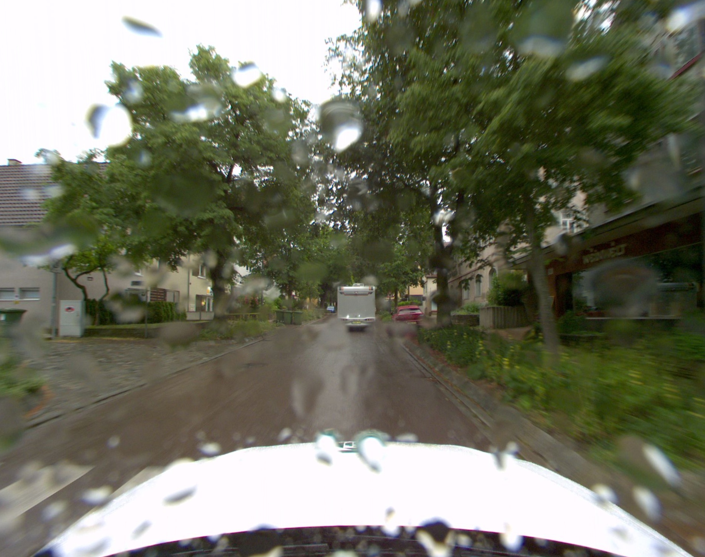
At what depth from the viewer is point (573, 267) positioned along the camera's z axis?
1468 cm

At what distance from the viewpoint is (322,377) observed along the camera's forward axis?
770cm

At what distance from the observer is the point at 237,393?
254 inches

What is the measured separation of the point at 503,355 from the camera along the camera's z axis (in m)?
6.30

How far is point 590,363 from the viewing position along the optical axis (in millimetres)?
5025

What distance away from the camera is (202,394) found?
20.9 ft

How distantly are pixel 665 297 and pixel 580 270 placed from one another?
2957 mm

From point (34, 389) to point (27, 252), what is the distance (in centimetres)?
1310

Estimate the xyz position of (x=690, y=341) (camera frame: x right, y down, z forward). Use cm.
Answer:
(658, 124, 715)

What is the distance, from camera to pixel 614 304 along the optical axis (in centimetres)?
1305

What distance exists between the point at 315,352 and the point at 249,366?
296 cm

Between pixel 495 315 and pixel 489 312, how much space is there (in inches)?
15.2

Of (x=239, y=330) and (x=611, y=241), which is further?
(x=239, y=330)

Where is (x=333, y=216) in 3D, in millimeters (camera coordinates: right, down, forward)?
(-519, -1647, 10180)

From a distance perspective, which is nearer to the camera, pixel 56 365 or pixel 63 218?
pixel 56 365

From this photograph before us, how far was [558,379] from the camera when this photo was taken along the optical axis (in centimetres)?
446

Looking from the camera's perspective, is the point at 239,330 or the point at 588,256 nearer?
the point at 588,256

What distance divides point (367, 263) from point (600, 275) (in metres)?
18.0

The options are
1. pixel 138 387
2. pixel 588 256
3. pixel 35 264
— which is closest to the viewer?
pixel 138 387

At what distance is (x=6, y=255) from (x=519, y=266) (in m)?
25.8

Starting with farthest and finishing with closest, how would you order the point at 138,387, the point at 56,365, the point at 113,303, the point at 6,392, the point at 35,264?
1. the point at 113,303
2. the point at 35,264
3. the point at 56,365
4. the point at 138,387
5. the point at 6,392

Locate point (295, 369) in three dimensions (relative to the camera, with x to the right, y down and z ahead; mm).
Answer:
(-1388, 2181, 8682)

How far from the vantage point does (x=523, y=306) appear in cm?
1905
